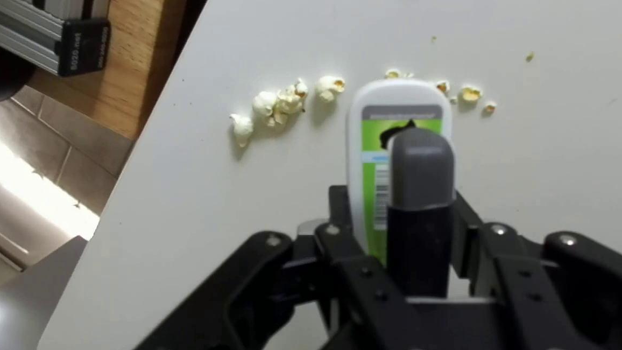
Prompt: Is the white scrub brush at (354, 135) more than 40 cm from where the picture was taken? Yes or no?
Response: No

Prompt: Is the spot at (468, 302) more than 5 cm from where the picture was taken? Yes or no?
Response: Yes

Prompt: Is the spot at (25, 316) more than 200 cm from where the picture was taken? Yes or no?
Response: No

Prompt: Is the spot at (559, 318) more than 20 cm from where the picture was taken? Yes or no?
Response: No

Prompt: Is the spot at (298, 16) more than 20 cm from where the picture was taken? Yes or no?
Response: Yes

Prompt: Is the spot at (556, 327) more than 4 cm from where the picture was taken? Yes or no?
Response: Yes

Prompt: Based on this photo, what's the distance between the spot at (25, 316) and the white scrub brush at (354, 135) (centimetres)?
Response: 120

